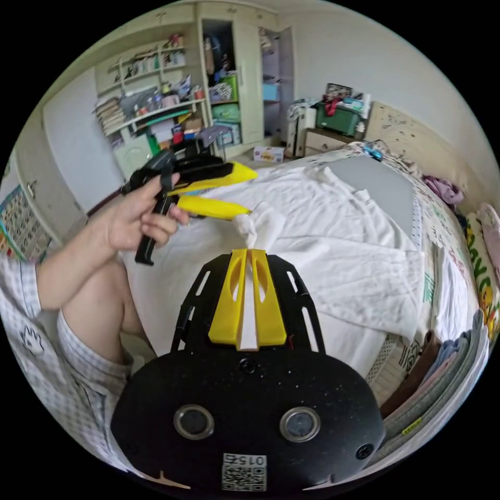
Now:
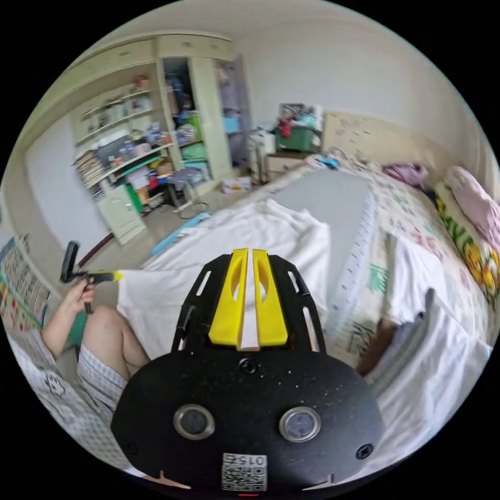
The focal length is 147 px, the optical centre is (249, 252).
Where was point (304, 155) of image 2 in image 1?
[346, 139]
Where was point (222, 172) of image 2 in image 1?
[253, 139]
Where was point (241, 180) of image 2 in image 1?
[274, 150]
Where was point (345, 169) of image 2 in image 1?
[388, 164]
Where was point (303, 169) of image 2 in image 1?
[348, 151]
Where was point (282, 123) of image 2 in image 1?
[327, 101]
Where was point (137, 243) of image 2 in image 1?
hidden
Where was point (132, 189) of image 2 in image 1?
[154, 141]
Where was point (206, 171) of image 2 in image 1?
[237, 134]
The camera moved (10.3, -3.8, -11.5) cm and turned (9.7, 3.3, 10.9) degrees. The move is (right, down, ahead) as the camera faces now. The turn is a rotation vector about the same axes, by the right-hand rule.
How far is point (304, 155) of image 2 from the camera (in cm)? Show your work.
In image 1: (346, 139)
Lens distortion: too large to triangulate
Depth by eye ≈ 150.5 cm
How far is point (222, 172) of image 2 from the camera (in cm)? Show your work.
In image 1: (253, 139)
Lens distortion: too large to triangulate
Depth by eye ≈ 235.4 cm
